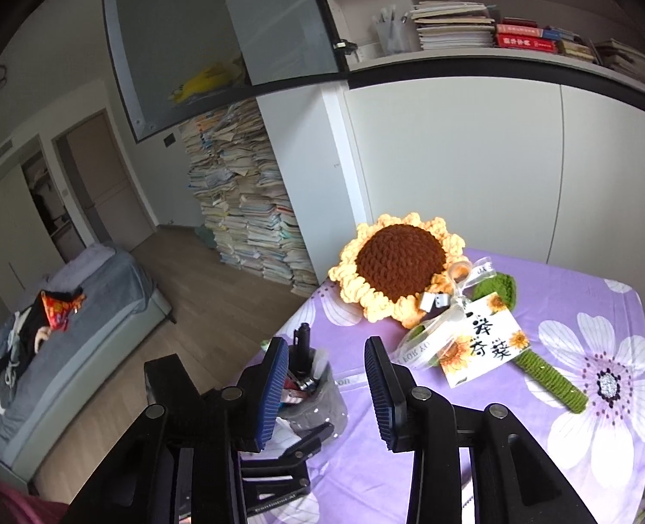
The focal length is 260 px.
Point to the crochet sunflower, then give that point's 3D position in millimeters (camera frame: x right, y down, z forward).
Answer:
(398, 267), at (99, 7, 336)

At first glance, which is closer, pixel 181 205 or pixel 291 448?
pixel 291 448

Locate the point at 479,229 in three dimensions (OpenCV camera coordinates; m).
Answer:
(0.397, -0.087, 0.586)

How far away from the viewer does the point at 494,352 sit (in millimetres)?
235

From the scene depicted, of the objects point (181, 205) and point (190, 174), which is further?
point (181, 205)

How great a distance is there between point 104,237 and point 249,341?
3163mm

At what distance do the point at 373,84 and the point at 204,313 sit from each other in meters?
1.331

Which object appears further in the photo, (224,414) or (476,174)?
(476,174)

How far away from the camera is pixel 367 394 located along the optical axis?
272 mm

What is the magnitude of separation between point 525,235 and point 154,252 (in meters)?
3.099

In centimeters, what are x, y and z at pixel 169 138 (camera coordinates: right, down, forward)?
(-132.4, -109.2, 183.5)

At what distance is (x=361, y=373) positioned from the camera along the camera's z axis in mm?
296

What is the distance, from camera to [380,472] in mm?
192

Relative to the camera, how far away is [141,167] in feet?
8.504

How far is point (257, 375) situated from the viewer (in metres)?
0.089

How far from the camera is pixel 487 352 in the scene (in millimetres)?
239

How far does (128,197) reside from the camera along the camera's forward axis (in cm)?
290.1

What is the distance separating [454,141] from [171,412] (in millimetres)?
639
